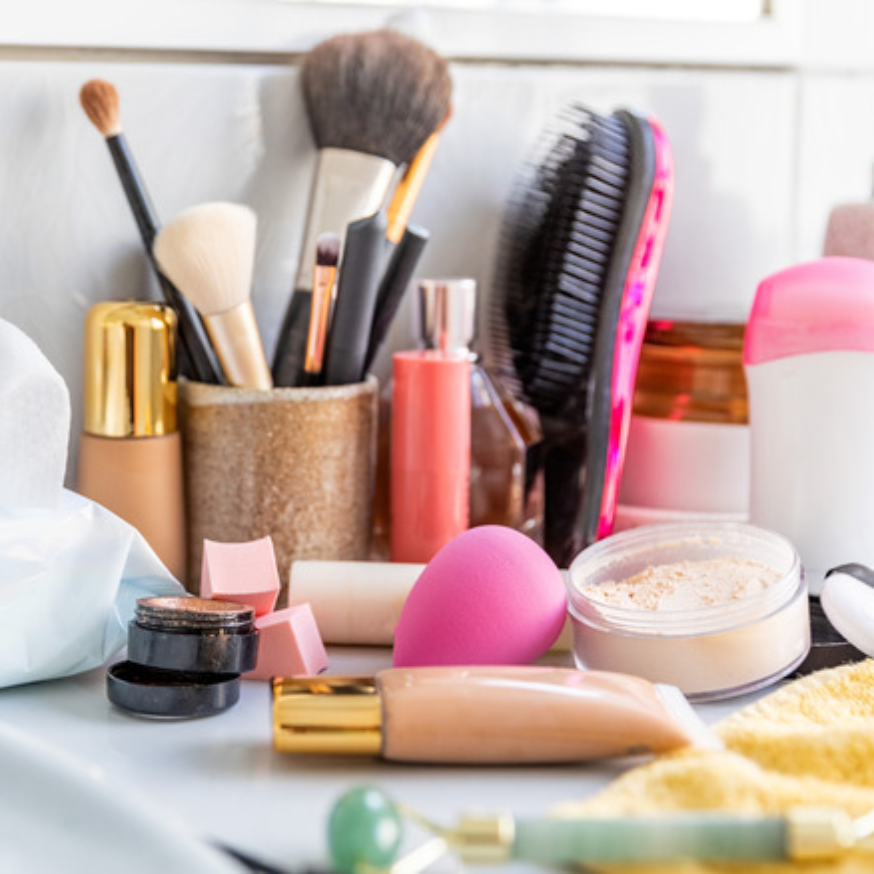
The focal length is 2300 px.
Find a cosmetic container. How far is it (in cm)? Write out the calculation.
Location: (479, 715)
Endpoints: (272, 715), (703, 723)
Size in pixels = sqrt((703 - 272)**2 + (723 - 715)**2) = 431 px
True size ~ 13.0 cm
Distance from the camera = focal length * true size / size in pixels = 2300 * 13.0 / 431 = 69.4 cm
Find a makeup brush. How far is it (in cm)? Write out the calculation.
Location: (356, 146)
Endpoints: (276, 378), (396, 34)
Size in pixels = sqrt((396 - 276)**2 + (378 - 34)**2) = 364 px
True size ~ 14.0 cm
Distance from the camera = focal length * true size / size in pixels = 2300 * 14.0 / 364 = 88.5 cm
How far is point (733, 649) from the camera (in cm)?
75.7
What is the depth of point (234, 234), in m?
0.834
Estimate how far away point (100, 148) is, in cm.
88.7
